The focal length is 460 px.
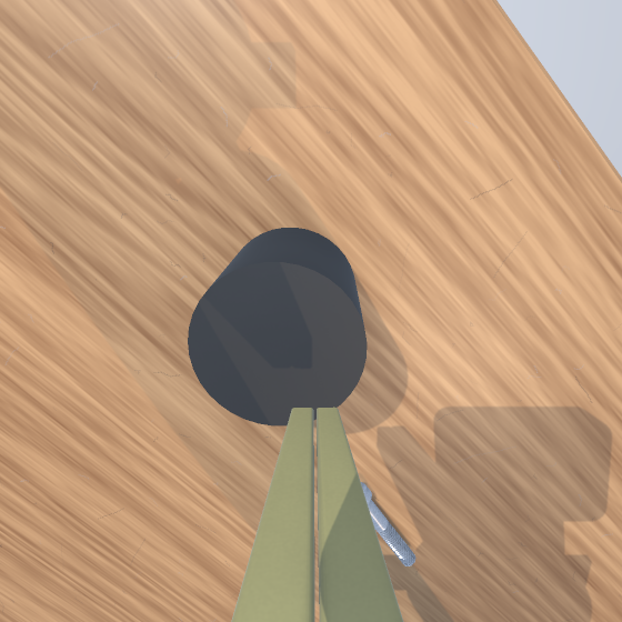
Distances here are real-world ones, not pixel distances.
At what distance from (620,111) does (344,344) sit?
3.110ft

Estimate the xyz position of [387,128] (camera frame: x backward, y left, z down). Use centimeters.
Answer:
(-17.6, -2.9, -7.0)

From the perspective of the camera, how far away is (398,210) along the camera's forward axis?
187 millimetres

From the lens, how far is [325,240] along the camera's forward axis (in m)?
0.186

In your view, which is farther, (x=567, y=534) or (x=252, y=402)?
(x=567, y=534)

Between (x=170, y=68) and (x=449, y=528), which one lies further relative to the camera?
(x=449, y=528)

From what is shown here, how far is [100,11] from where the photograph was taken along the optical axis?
167 mm

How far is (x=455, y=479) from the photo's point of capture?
0.758 feet

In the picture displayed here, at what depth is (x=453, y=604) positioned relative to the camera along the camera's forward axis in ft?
0.855

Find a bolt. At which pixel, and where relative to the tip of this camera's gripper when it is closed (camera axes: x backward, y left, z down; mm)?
(389, 531), offset (-106, -39, 81)

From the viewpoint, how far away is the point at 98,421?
227 millimetres

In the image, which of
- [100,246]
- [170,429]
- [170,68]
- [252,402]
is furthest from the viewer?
[170,429]

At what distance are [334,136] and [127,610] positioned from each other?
11.35 inches

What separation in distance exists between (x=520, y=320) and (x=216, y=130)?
0.495 ft

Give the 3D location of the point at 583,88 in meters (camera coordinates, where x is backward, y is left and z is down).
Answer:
(-0.813, -0.484, -0.396)

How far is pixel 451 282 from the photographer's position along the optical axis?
196 mm

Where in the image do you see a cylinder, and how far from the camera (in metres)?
(280, 329), 0.141 metres

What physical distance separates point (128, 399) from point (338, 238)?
0.128 metres

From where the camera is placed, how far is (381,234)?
191 millimetres
